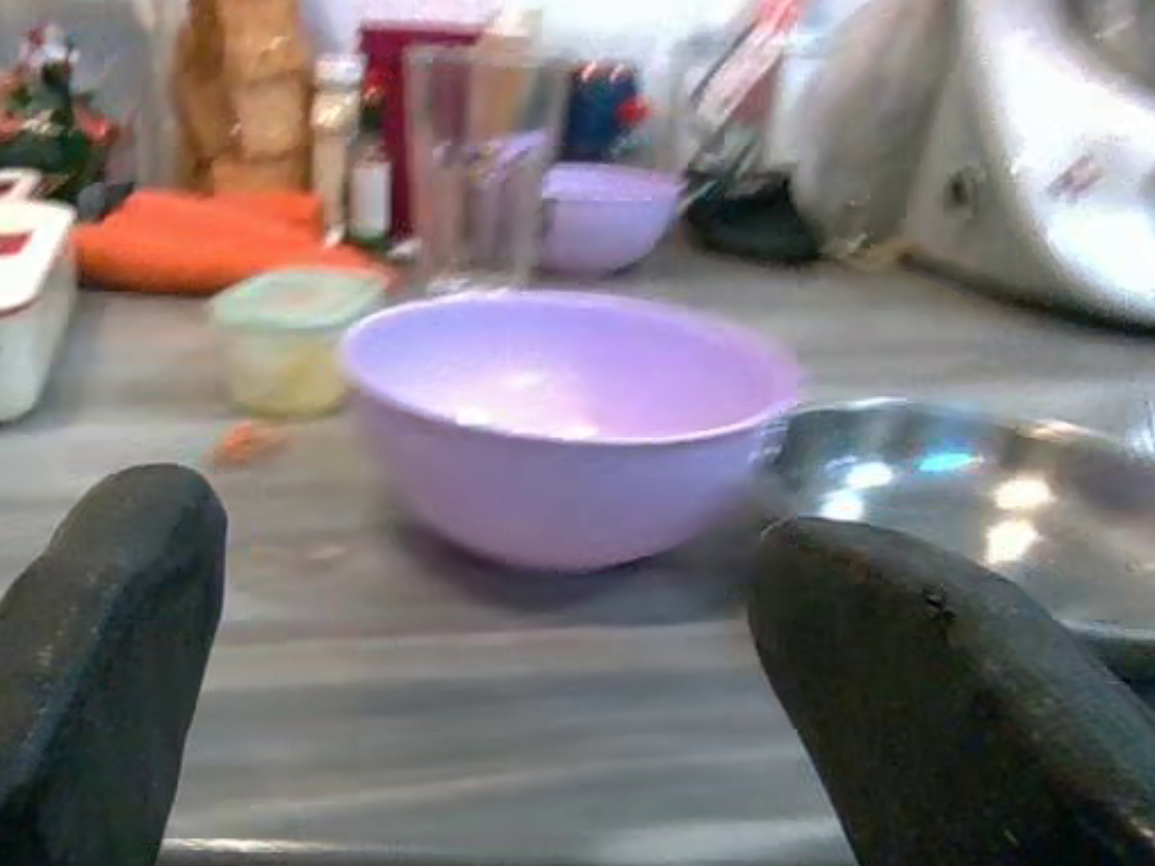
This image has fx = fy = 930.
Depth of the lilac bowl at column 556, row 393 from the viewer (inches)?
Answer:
13.8
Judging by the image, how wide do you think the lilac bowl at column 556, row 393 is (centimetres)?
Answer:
11.1
